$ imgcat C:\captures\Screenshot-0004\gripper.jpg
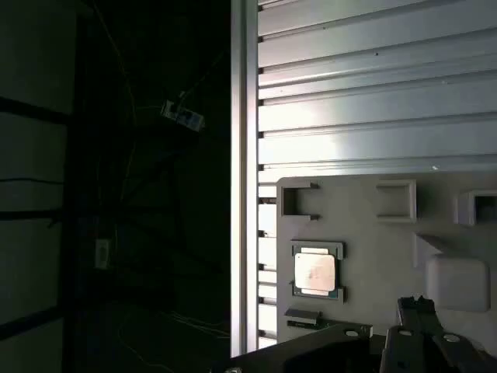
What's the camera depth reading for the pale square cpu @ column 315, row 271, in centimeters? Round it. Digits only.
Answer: 29
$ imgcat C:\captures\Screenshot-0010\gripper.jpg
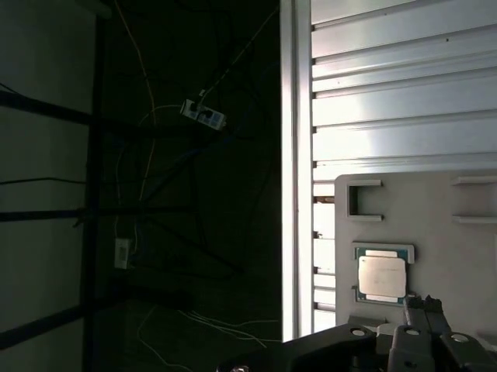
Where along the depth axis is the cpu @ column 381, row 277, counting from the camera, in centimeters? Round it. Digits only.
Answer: 27
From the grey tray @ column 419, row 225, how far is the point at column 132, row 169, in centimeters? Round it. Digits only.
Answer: 138
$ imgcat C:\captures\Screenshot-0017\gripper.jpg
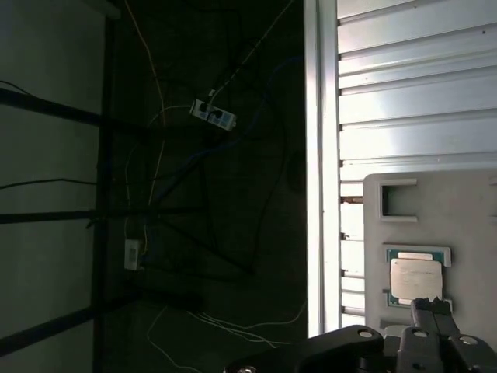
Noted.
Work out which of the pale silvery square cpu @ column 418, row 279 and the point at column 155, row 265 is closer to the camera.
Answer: pale silvery square cpu @ column 418, row 279
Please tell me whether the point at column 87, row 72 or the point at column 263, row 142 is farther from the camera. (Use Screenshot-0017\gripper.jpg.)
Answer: point at column 87, row 72
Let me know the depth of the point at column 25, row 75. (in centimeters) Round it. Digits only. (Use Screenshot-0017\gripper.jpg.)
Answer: 118
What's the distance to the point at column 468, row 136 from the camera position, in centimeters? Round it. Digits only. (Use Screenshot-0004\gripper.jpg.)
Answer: 26
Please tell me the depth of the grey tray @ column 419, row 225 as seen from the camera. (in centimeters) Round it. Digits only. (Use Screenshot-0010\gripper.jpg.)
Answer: 27
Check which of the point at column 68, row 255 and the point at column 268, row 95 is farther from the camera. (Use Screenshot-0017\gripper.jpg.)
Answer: point at column 68, row 255
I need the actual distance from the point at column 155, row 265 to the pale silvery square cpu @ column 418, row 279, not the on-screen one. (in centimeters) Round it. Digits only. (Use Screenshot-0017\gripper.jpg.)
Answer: 128
